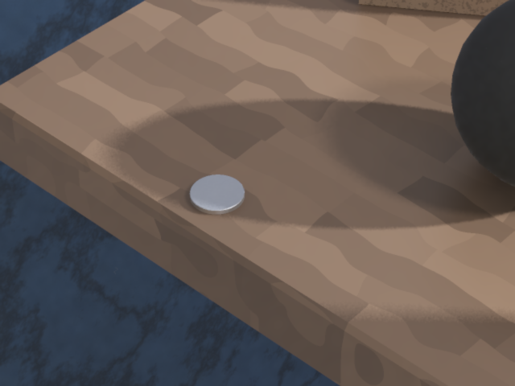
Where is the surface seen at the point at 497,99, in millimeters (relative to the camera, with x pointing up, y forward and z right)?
(29, 468, 75)

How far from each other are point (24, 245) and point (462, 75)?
61.3 cm

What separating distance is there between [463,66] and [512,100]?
25mm

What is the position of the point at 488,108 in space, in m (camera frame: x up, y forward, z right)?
(0.027, 0.471, 0.072)

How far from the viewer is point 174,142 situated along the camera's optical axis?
528 mm

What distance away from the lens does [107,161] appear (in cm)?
52.1

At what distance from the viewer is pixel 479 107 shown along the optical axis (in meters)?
0.474

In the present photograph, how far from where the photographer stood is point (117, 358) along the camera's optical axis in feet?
3.934

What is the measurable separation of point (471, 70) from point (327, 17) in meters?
0.119

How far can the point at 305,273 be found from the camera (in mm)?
478

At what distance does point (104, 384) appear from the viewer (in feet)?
3.942

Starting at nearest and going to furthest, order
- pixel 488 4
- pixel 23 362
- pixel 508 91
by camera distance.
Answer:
pixel 508 91, pixel 488 4, pixel 23 362

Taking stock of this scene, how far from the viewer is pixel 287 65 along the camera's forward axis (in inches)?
22.10

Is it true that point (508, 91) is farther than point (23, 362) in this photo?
No

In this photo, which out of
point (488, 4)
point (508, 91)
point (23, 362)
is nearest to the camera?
point (508, 91)

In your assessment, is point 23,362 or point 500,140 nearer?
point 500,140

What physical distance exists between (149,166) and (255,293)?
0.064 metres

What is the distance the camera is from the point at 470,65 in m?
0.479

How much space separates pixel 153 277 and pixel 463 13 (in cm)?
63.7

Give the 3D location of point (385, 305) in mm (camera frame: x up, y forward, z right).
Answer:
(-35, 467, 40)

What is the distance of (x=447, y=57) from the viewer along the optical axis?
564mm

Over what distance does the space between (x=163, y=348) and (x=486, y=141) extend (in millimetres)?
796

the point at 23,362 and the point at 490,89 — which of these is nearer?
the point at 490,89
